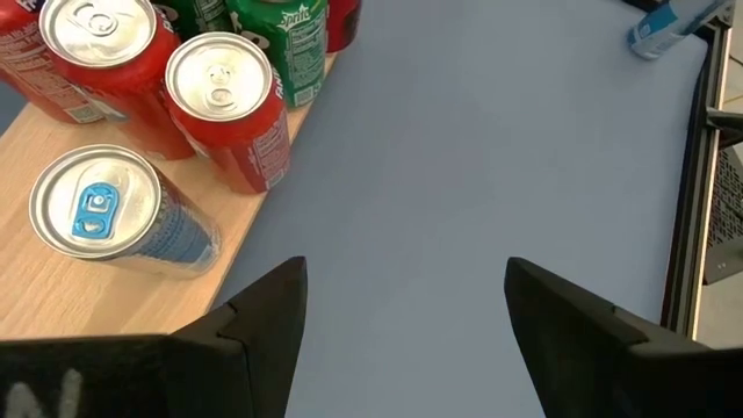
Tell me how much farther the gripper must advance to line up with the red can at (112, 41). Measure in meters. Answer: 0.117 m
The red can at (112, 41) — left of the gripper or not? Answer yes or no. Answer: yes
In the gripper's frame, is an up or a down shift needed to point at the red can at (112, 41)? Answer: up
